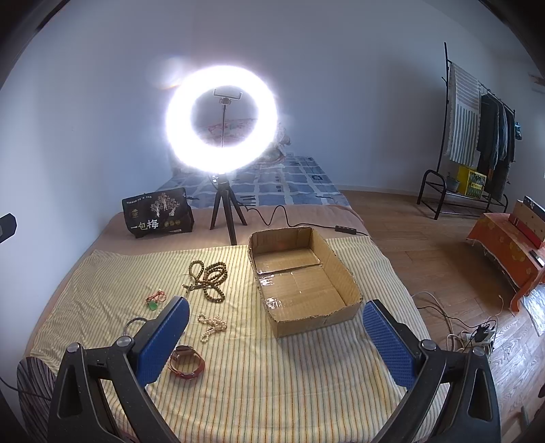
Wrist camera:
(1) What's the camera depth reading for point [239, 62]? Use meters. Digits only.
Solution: 1.26
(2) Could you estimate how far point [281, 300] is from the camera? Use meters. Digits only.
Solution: 0.41
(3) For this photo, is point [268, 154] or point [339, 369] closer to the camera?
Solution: point [339, 369]
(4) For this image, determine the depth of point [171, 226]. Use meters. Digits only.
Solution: 0.61
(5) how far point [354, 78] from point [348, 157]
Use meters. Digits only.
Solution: 0.76
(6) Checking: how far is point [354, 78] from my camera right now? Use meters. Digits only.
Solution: 1.31
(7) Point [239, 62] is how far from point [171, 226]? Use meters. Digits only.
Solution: 1.53
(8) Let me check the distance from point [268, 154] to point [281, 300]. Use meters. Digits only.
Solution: 1.07
